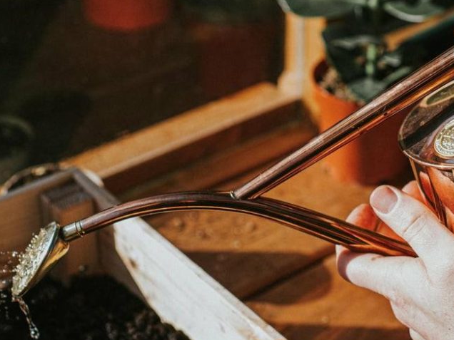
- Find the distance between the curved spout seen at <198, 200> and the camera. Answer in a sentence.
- The curved spout seen at <198, 200> has a depth from the camera of 78.0 cm.
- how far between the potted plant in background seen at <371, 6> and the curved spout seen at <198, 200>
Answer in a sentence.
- Measured in 3D, the distance from the potted plant in background seen at <371, 6> to the curved spout seen at <198, 200> is 40.0 cm.
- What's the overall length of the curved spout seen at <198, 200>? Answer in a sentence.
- The physical length of the curved spout seen at <198, 200> comes to roughly 21.6 cm.
